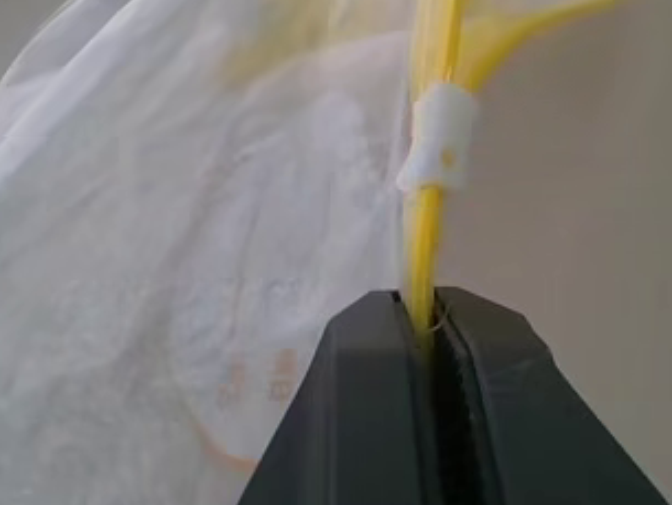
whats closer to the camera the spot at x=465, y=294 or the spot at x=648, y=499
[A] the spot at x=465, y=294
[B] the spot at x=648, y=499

[B]

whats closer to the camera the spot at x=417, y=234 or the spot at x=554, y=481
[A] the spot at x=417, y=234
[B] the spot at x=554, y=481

[B]

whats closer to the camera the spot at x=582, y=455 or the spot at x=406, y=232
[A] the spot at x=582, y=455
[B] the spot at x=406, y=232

[A]

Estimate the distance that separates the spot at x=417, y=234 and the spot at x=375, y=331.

0.6 inches.

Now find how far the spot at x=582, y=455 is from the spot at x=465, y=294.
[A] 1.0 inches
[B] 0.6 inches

[A]

